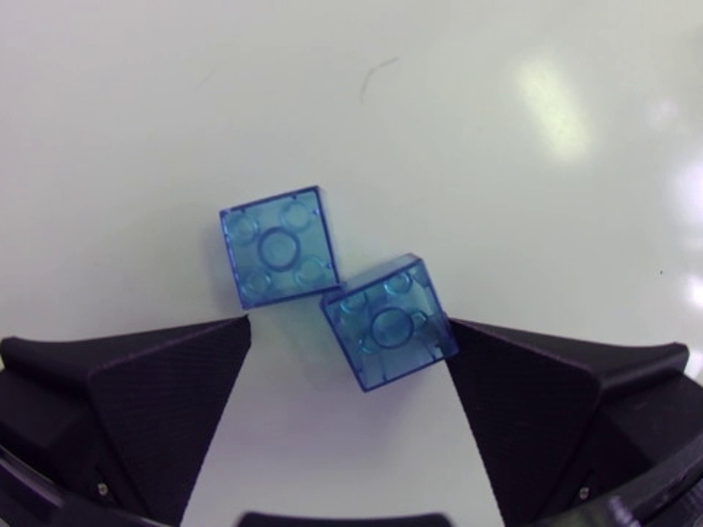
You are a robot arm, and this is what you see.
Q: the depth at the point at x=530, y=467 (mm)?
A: Around 59 mm.
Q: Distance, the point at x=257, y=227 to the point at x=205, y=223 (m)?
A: Just about 0.031 m.
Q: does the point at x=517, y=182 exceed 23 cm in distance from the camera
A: no
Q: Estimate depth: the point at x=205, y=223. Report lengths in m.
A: Looks like 0.111 m.
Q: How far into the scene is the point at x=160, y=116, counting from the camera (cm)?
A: I'd estimate 10.5 cm.
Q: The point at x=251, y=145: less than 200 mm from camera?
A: yes
